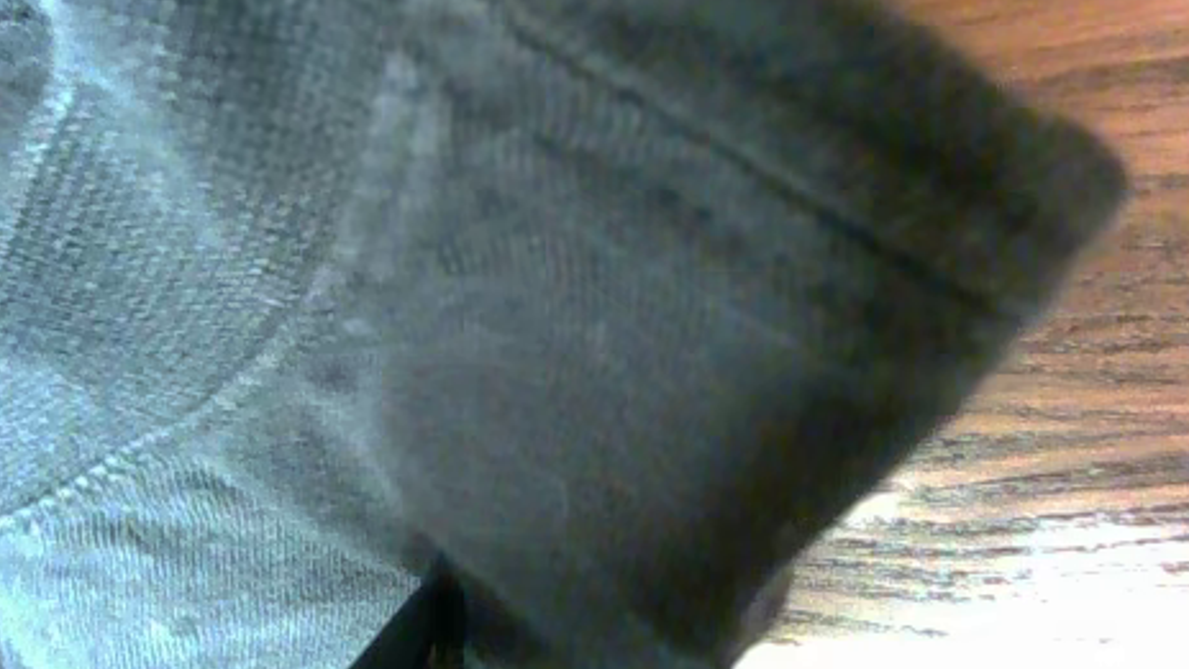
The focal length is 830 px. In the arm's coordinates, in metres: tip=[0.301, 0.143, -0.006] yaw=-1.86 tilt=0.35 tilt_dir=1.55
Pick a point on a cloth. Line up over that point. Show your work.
Cloth: at (360, 219)
Spot straight below the gripper: (536, 625)
Offset right in the picture ≈ -0.017 m
Offset up in the picture ≈ 0.047 m
Picture right, in the arm's axes = (cos(yaw), sin(yaw)) = (cos(-1.86), sin(-1.86)) = (-0.285, -0.958)
Picture up, in the arm's axes = (-sin(yaw), cos(yaw)) = (0.958, -0.285)
Move = offset right · picture right + offset up · picture up = -0.017 · (-0.285, -0.958) + 0.047 · (0.958, -0.285) = (0.050, 0.003) m
Target = tip + move = (0.301, 0.143) + (0.050, 0.003) = (0.351, 0.146) m
Distance to move = √(0.050² + 0.003²) = 0.050 m
Already lined up (within 0.02 m)? 0.050 ≥ 0.02, so no
